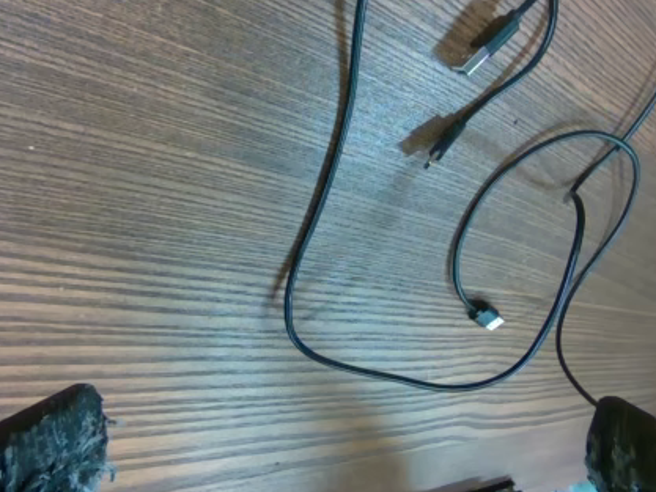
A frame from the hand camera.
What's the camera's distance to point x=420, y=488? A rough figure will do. About 43 centimeters
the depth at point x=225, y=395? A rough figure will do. About 26 centimeters
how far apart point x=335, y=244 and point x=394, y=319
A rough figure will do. About 7 centimeters
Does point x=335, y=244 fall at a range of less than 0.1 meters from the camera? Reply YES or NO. NO
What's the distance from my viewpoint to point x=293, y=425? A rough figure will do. About 30 centimeters
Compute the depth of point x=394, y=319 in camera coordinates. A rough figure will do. About 29 centimeters
